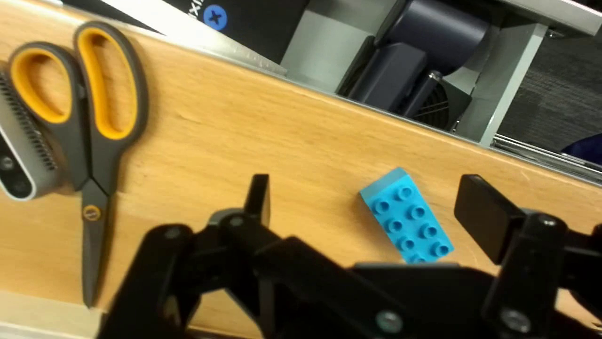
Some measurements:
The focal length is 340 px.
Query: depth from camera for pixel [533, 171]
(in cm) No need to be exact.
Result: 23 cm or so.
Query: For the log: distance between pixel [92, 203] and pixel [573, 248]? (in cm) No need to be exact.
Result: Around 25 cm.
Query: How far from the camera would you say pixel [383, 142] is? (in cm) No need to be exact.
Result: It's about 22 cm away.
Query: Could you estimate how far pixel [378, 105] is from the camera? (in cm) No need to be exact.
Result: 32 cm or so.
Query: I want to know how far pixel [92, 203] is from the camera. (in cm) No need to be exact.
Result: That's 22 cm.
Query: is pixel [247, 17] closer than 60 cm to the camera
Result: yes
